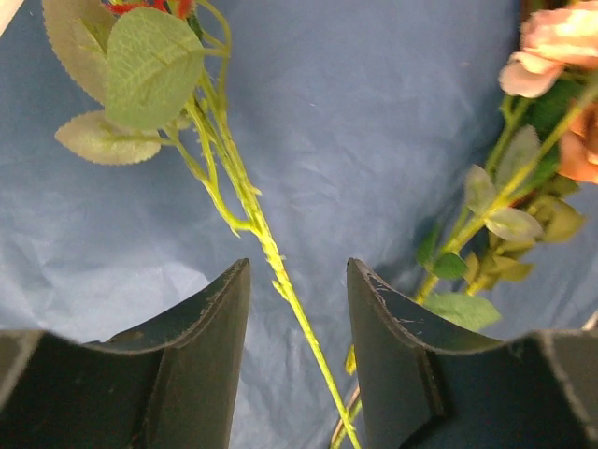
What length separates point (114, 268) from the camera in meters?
0.16

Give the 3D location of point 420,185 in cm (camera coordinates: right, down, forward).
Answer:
(7.3, -2.6, 22.6)

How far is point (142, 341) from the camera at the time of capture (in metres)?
0.07

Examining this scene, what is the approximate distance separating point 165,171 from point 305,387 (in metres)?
0.17

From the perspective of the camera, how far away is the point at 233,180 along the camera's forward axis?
15.1 centimetres

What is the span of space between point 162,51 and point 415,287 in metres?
0.22

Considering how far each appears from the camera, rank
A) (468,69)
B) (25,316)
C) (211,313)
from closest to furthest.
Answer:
(211,313) → (25,316) → (468,69)

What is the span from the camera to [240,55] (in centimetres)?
15.4

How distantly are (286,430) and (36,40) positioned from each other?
0.843 ft

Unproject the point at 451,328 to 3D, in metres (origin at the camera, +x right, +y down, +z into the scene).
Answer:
(0.034, 0.023, 0.082)

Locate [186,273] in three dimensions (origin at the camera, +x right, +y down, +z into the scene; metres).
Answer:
(-0.055, 0.022, 0.174)

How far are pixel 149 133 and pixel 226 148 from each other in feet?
0.10

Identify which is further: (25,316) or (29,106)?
(25,316)

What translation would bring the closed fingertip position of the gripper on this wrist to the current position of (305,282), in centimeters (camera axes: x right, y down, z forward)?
(0.3, 1.4, 6.0)

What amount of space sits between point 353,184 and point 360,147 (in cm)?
2.1

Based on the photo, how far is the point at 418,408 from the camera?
2.45 inches

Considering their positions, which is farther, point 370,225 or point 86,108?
point 370,225

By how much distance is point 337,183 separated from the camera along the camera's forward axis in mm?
199

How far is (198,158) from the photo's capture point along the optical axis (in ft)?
0.52

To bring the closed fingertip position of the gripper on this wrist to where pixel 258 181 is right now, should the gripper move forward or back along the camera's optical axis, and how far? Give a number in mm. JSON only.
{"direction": "forward", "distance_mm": 26}

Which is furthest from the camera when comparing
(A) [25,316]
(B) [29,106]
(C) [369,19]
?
(C) [369,19]

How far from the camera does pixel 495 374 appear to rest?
0.04 m

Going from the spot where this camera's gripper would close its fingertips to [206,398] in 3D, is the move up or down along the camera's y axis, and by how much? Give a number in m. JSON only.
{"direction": "down", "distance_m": 0.022}

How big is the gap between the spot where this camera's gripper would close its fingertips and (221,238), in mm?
46

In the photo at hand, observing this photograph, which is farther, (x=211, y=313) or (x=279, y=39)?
(x=279, y=39)

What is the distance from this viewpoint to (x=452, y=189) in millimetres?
239

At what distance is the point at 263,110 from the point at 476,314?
16.6 centimetres
